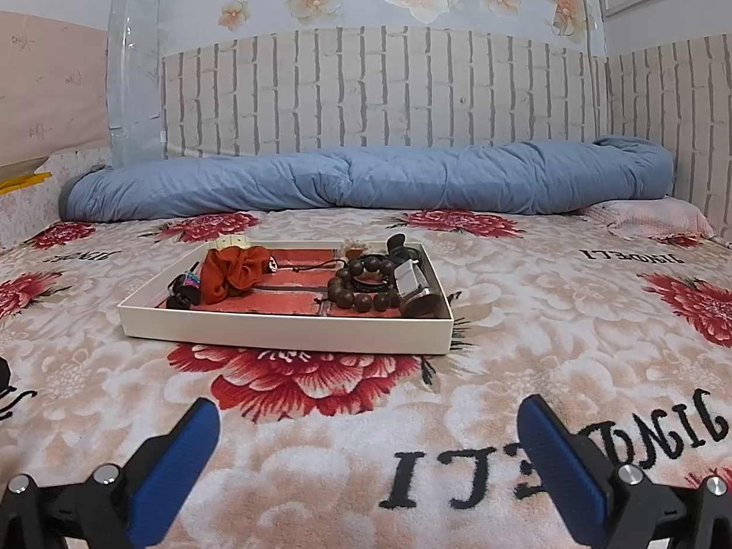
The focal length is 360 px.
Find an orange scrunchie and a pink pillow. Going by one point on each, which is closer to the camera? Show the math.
Orange scrunchie: pixel (233, 270), depth ~ 39.6 cm
Pink pillow: pixel (667, 217), depth ~ 71.8 cm
Compare the depths: 39.6 < 71.8
Closer: orange scrunchie
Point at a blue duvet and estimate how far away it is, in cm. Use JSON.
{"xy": [523, 177], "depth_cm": 84.7}
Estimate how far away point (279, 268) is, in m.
0.50
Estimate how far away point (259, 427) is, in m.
0.23
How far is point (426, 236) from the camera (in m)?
0.63
